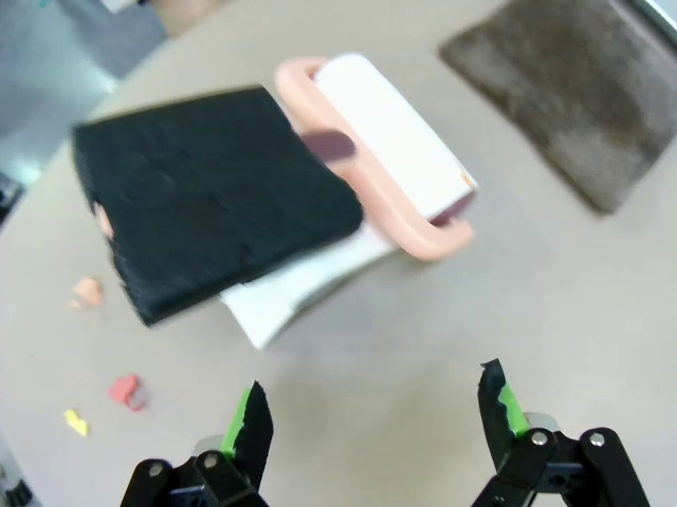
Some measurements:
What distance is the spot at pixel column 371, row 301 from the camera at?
23.0 cm.
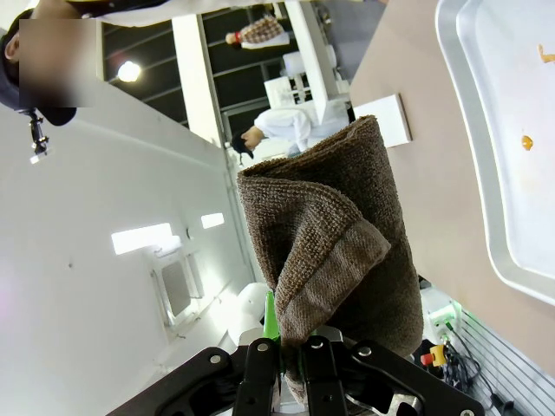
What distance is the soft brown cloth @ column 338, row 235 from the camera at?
11.3 cm.
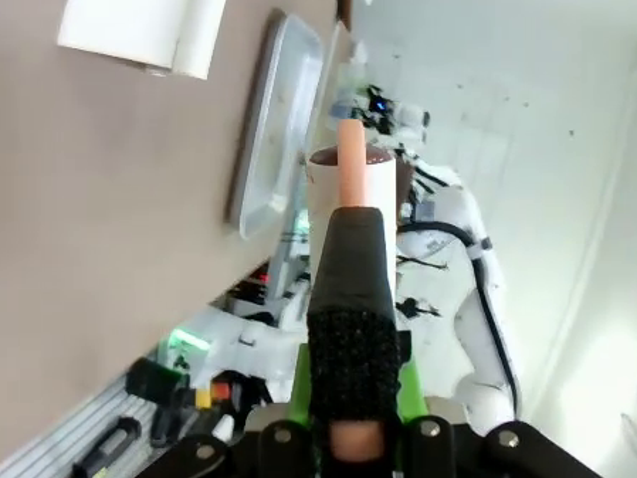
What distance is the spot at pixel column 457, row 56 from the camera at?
360.9 cm.
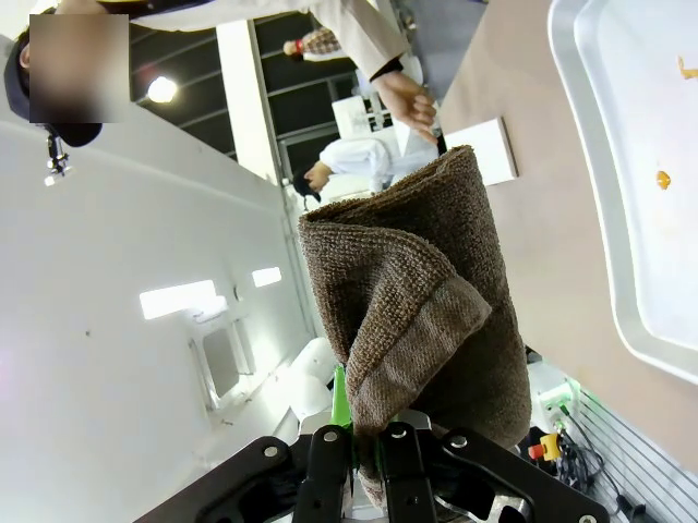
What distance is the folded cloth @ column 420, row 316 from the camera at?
10.6 cm.
